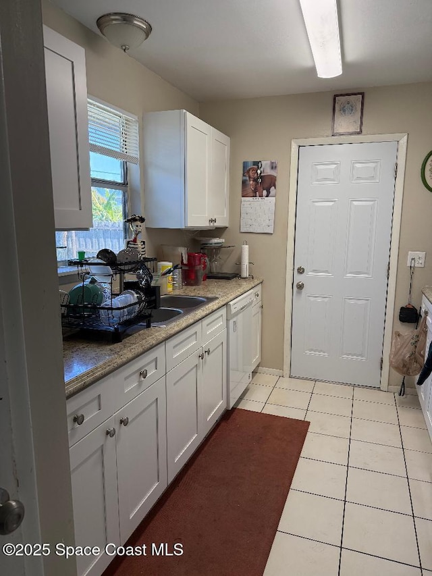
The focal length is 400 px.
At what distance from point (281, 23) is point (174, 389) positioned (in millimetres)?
2027

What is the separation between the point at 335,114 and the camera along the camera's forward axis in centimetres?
330

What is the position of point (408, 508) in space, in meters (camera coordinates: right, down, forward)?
(1.00, 1.14, 2.04)

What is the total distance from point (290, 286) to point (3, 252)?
322cm

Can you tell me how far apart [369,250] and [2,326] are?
3242 millimetres

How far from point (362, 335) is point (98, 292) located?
2538 mm

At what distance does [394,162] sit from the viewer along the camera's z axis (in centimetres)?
321

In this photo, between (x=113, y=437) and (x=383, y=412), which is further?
(x=383, y=412)

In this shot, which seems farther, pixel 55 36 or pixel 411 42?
pixel 411 42

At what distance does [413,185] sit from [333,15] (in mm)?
1675

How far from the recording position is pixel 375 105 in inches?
125

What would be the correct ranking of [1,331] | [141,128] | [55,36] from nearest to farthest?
[1,331], [55,36], [141,128]

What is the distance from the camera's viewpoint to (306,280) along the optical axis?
142 inches

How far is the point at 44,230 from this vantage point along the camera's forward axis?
68 centimetres

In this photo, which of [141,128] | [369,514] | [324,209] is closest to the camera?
[369,514]

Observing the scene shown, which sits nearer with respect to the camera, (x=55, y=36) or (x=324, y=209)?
(x=55, y=36)

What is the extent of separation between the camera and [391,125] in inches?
125

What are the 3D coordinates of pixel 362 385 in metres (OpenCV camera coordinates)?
(1.31, 0.87, 3.55)

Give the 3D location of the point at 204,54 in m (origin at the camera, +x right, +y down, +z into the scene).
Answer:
(-0.07, -1.50, 2.54)

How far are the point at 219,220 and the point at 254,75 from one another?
1.16 m

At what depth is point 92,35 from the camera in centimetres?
223

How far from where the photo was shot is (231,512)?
2020mm

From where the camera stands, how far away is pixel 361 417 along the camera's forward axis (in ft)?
9.87
